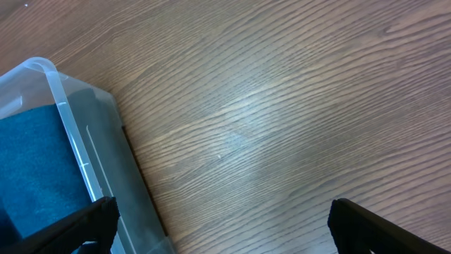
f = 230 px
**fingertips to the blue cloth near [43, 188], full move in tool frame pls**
Left by 22.2 cm / down by 11.3 cm / forward by 14.7 cm.

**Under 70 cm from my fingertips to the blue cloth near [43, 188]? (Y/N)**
Y.

